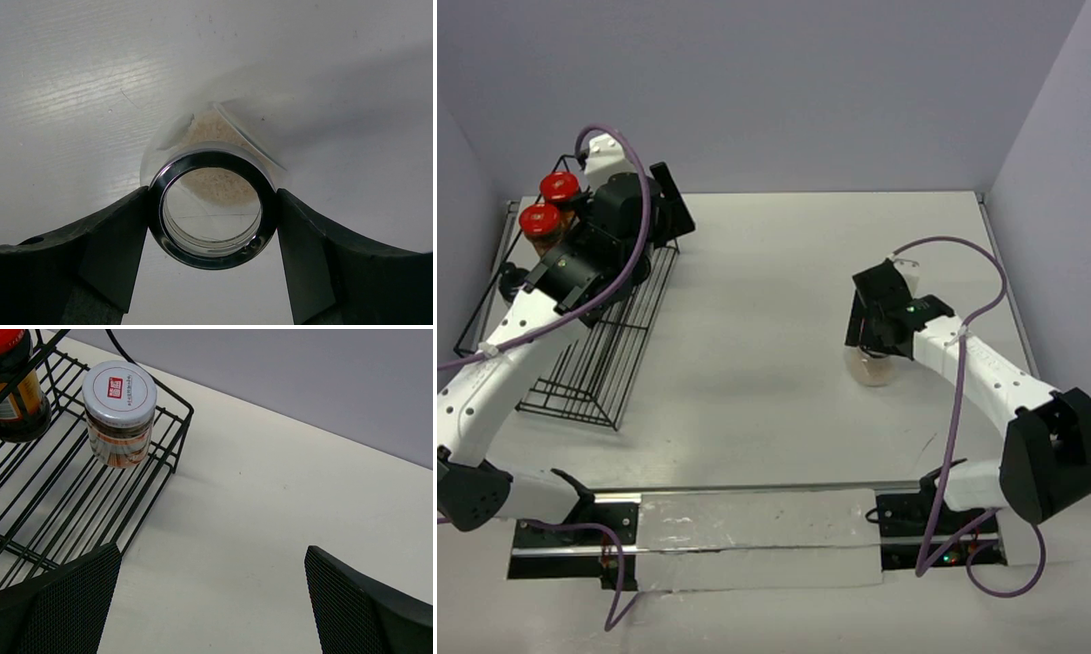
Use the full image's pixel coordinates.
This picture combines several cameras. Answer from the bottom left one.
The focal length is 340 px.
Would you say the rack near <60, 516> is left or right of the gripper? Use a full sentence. To grasp the rack near <60, 516>, the jaws have to slide left.
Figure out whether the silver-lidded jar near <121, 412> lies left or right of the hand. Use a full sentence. Compared with the jaws, the silver-lidded jar near <121, 412> is off to the left.
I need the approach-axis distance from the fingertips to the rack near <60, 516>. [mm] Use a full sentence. The rack near <60, 516> lies ahead of the gripper tips, along the gripper axis, by 203 millimeters.
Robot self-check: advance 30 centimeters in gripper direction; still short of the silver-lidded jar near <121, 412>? no
